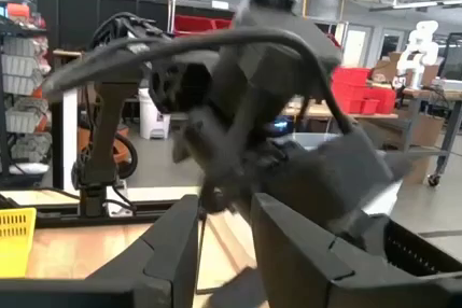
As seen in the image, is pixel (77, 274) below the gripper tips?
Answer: yes
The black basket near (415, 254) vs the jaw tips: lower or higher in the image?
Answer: lower
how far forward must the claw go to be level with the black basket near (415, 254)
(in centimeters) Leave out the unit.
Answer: 20.1
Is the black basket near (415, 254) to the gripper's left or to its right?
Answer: right
